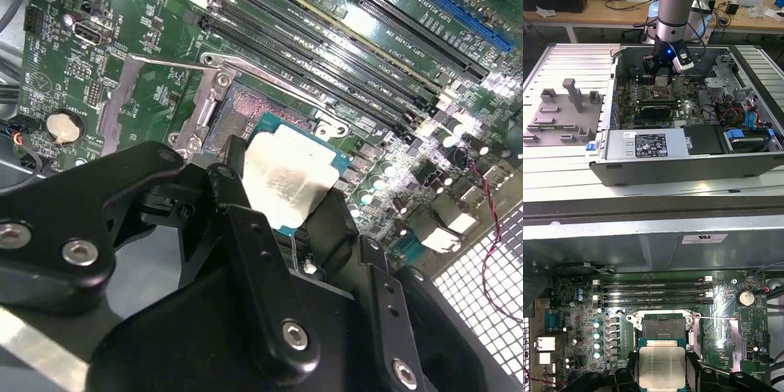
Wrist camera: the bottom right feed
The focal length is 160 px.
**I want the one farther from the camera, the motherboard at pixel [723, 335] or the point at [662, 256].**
motherboard at pixel [723, 335]

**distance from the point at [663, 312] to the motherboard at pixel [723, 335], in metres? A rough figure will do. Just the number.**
0.09

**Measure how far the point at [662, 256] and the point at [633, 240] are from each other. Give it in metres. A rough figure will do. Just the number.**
0.05

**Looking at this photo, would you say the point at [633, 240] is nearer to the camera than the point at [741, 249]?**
Yes.

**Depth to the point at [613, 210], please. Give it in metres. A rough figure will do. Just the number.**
0.08

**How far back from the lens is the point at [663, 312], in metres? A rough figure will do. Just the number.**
0.22

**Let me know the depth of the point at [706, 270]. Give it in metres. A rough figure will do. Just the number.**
0.23

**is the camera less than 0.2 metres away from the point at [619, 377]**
Yes.

